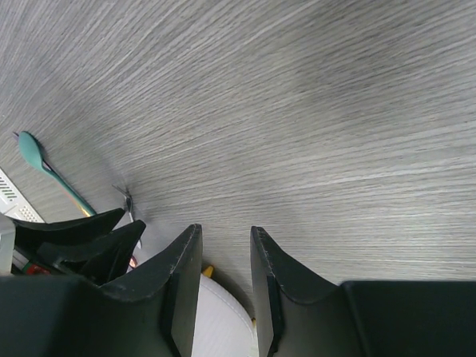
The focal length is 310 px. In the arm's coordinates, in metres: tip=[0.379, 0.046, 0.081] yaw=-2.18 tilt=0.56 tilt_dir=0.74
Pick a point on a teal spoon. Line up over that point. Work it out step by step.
Teal spoon: at (30, 148)
Spot straight below the gripper: (282, 159)
Error right in the image ≈ -0.292 m
Error up in the image ≈ -0.092 m (as if seen from straight overhead; perspective puts the point's pixel above the landing spot)
Image right, in the arm's axes = (cos(yaw), sin(yaw)) = (cos(-2.18), sin(-2.18)) = (-0.572, -0.820)
Image up, in the arm's axes = (-sin(yaw), cos(yaw)) = (0.820, -0.572)
Move = error right × image right + error up × image up = -0.292 × (-0.572, -0.820) + (-0.092) × (0.820, -0.572) = (0.092, 0.292) m
Goal = tip + move = (0.379, 0.046) + (0.092, 0.292) = (0.471, 0.338) m
Length of the move = √(0.092² + 0.292²) = 0.306 m
Lined up before the move (within 0.02 m)? 0.306 ≥ 0.02, so no
